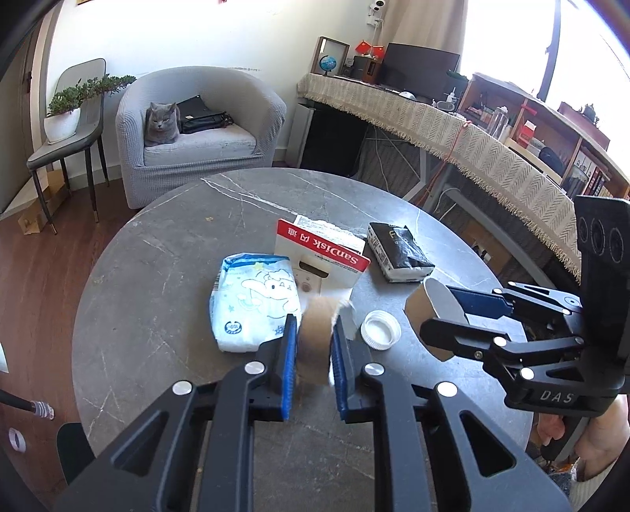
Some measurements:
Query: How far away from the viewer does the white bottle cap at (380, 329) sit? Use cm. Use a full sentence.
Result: The z-distance from the camera to the white bottle cap at (380, 329) is 18.0cm.
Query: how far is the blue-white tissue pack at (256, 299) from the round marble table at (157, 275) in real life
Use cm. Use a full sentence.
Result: distance from the round marble table at (157, 275) to the blue-white tissue pack at (256, 299) is roughly 9.0cm
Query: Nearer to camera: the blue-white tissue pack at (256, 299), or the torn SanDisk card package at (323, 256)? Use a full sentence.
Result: When the blue-white tissue pack at (256, 299) and the torn SanDisk card package at (323, 256) are compared by distance to the camera, the closer is the blue-white tissue pack.
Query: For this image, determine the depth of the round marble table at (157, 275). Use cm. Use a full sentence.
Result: The depth of the round marble table at (157, 275) is 16.5cm.
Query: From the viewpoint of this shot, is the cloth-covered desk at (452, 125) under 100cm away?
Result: Yes.
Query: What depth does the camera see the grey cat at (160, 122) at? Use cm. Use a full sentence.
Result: Seen from the camera, the grey cat at (160, 122) lies at a depth of 62.4cm.
